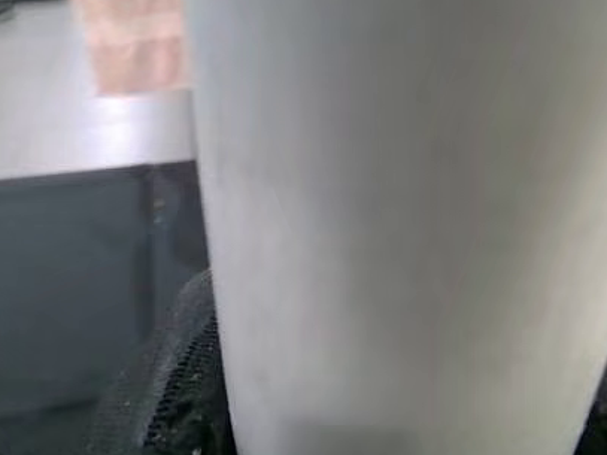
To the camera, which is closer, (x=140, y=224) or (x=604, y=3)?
(x=604, y=3)

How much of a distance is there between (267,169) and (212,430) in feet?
0.092

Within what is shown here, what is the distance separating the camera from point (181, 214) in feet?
1.102

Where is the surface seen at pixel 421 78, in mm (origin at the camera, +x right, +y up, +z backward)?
(9, 11, -43)

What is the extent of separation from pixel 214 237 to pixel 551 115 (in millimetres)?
30

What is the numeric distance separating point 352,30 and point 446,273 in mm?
21

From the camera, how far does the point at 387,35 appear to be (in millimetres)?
41

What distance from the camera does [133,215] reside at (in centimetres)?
33.8

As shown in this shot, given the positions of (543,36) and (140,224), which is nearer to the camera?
(543,36)

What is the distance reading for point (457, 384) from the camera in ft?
0.168

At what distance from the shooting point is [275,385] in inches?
2.13

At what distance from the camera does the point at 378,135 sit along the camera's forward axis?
46 millimetres

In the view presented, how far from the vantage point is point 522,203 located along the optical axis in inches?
1.85

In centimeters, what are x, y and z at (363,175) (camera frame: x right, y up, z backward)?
(0.5, 0.4, -4.8)

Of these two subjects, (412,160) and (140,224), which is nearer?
(412,160)

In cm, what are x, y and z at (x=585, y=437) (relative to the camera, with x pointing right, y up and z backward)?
(2.9, -2.1, -6.1)

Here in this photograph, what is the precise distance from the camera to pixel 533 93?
0.042 m

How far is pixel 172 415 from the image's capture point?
6.1 cm

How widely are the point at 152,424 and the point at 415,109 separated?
4.0 centimetres
